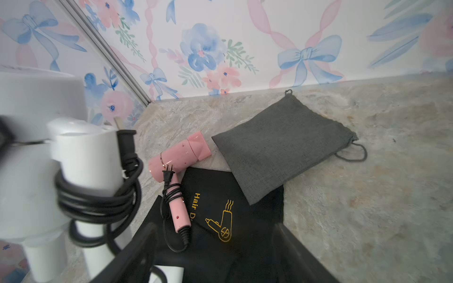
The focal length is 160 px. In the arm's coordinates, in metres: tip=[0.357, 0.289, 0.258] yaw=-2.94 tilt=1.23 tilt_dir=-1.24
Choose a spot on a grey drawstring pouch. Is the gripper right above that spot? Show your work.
Grey drawstring pouch: pixel (288, 139)
Where the gripper would land: (269, 274)
Gap right in the picture ≈ 0.099 m
Gap up in the picture ≈ 0.241 m
Picture right, in the arm's axes = (cos(yaw), sin(yaw)) = (cos(-2.94), sin(-2.94)) = (-0.980, -0.200)
Picture up, in the arm's axes = (-sin(yaw), cos(yaw)) = (0.200, -0.980)
Move = gap right × picture right + gap up × picture up = 0.099 × (-0.980, -0.200) + 0.241 × (0.200, -0.980) = (-0.049, -0.256) m
New position = tip + move = (0.357, 0.289) + (-0.049, -0.256) = (0.308, 0.033) m
Distance to move = √((-0.049)² + (-0.256)²) = 0.261 m
Lined up (within 0.02 m)? 0.261 ≥ 0.02, so no
